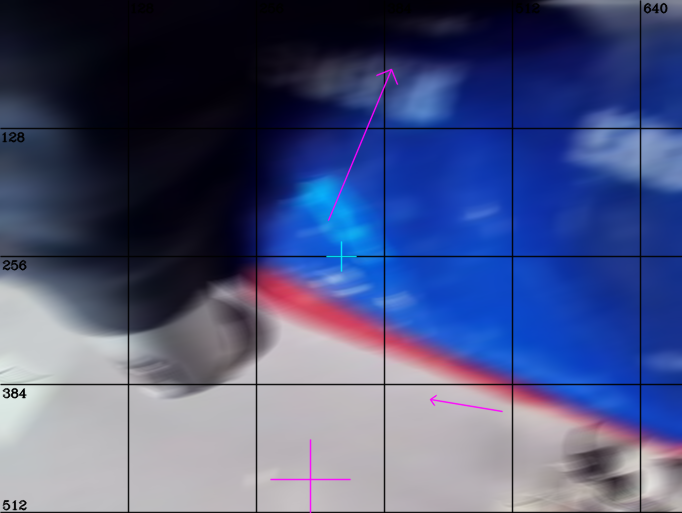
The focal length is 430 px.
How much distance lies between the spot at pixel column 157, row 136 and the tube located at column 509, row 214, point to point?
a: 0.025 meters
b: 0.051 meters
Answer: b
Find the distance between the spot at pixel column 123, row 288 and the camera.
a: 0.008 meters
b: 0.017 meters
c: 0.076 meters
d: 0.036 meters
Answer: c
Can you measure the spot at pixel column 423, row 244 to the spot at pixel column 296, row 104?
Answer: 0.030 meters
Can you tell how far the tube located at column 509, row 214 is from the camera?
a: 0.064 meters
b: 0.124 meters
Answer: a
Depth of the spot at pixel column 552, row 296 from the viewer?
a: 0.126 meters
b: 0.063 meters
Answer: b
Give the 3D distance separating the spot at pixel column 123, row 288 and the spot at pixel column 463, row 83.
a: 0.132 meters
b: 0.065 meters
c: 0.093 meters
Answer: b
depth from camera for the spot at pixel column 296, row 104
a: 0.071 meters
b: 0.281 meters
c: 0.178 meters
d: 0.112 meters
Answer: a
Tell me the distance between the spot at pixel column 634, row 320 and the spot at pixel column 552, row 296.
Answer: 0.010 meters
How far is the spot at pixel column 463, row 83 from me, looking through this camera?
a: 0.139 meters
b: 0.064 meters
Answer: b
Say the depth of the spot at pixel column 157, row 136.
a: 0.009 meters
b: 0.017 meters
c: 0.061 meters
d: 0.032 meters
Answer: c
